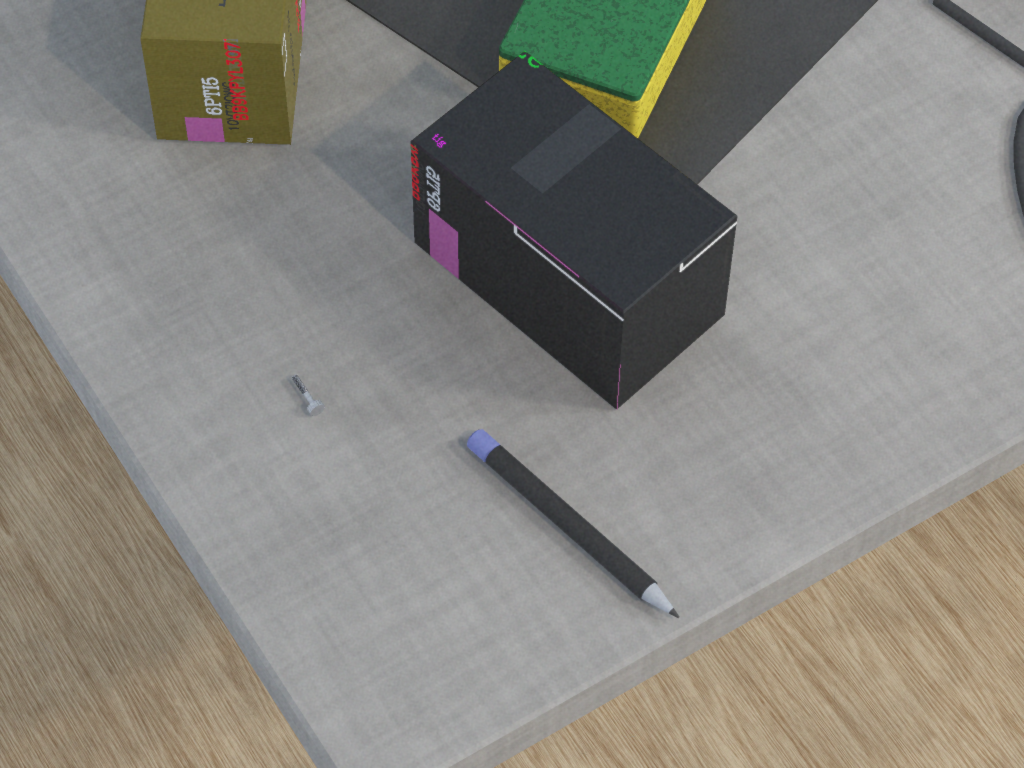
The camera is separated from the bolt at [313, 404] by 118.5 centimetres.
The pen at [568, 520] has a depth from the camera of 115.3 centimetres.
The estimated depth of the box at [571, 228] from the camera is 115.1 centimetres.
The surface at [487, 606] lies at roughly 114.3 centimetres from the camera.
